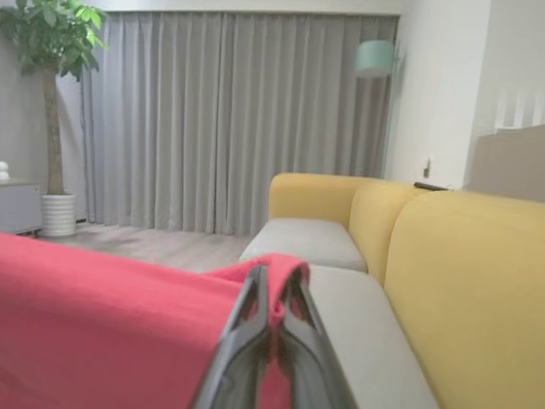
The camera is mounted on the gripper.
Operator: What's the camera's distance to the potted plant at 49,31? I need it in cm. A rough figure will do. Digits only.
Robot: 266
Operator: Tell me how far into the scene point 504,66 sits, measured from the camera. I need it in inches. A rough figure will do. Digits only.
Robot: 56
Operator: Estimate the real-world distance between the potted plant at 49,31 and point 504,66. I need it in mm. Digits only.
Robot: 2862
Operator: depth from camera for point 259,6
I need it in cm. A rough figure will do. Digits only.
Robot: 328
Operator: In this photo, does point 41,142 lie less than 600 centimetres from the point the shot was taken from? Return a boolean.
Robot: True
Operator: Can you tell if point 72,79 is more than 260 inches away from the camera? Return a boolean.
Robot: False
